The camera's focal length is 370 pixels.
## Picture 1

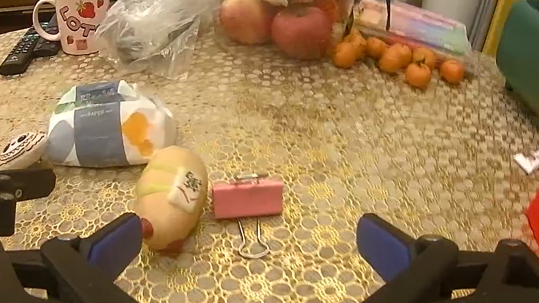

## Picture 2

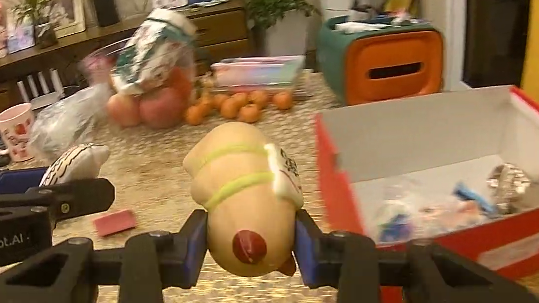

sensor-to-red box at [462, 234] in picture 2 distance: 22.0 cm
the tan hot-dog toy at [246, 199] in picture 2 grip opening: 3.6 cm
